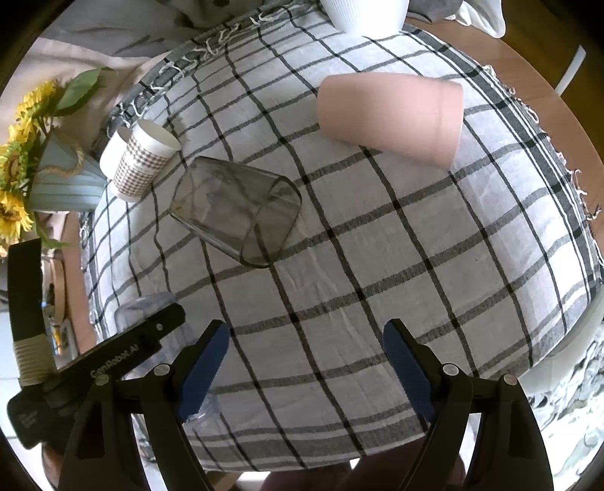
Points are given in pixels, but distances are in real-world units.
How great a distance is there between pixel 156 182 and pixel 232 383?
26.1 cm

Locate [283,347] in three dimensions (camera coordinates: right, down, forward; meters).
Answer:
(-0.018, 0.073, 0.183)

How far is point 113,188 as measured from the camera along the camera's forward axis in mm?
211

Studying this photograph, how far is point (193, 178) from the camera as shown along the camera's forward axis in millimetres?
164

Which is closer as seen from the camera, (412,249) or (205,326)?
(412,249)

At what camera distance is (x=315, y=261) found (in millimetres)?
185

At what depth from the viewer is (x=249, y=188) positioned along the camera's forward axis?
0.146 metres

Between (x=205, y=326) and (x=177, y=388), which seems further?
(x=205, y=326)

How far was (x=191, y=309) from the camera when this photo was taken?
0.692 feet

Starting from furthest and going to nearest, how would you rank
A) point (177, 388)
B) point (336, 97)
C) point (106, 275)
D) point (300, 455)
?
1. point (106, 275)
2. point (300, 455)
3. point (336, 97)
4. point (177, 388)

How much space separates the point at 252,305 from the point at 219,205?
0.294 ft

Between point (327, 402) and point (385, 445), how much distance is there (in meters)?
0.073

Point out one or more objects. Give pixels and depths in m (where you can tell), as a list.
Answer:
- smoky glass tumbler [234, 211]
- pink cup [392, 117]: 0.129 m
- checked paper cup [145, 162]: 0.206 m
- sunflower vase [56, 177]

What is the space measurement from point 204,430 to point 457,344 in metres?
0.273

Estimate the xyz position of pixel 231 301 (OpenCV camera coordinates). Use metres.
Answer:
(-0.066, 0.038, 0.200)

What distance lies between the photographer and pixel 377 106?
130 mm

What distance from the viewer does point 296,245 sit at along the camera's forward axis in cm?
19.0

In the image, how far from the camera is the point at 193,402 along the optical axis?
0.064 m
